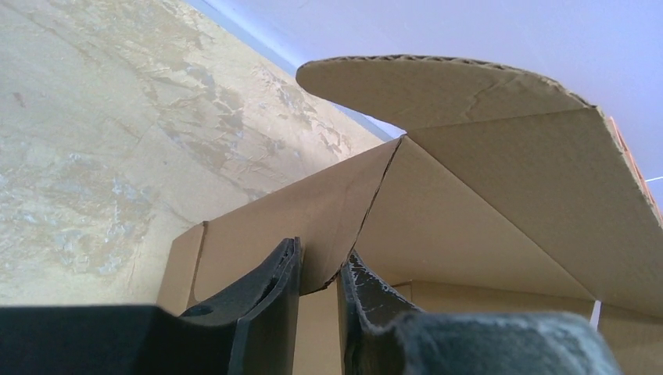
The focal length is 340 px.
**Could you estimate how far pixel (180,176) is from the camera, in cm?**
31 centimeters

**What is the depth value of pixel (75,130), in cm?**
26 centimeters

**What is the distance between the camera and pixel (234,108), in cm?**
37 centimeters

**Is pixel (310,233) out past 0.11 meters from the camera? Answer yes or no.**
yes

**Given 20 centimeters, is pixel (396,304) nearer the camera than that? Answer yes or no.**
yes

